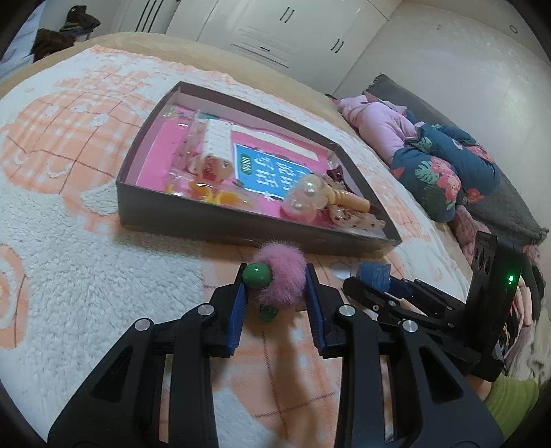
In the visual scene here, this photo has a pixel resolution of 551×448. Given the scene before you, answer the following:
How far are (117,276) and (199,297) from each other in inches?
2.02

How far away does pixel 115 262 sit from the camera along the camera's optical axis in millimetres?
97

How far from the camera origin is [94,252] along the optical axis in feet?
0.303

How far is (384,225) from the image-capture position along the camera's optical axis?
0.821 ft

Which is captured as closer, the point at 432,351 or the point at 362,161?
the point at 432,351

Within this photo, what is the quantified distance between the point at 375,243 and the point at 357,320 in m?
0.166

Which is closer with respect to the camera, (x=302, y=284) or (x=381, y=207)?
(x=302, y=284)

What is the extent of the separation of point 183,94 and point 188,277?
261 mm

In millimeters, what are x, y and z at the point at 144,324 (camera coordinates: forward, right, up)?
(59, -47, -38)

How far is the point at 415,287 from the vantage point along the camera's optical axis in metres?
0.179

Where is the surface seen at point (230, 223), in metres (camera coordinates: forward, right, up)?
(0.135, -0.029, -0.002)

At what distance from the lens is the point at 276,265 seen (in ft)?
0.329

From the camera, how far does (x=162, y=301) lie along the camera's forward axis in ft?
0.329

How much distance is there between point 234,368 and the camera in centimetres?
9.4

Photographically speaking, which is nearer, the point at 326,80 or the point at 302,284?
the point at 302,284

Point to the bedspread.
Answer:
(86,248)

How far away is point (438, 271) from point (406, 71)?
245.2cm

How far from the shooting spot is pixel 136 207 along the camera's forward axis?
0.354ft
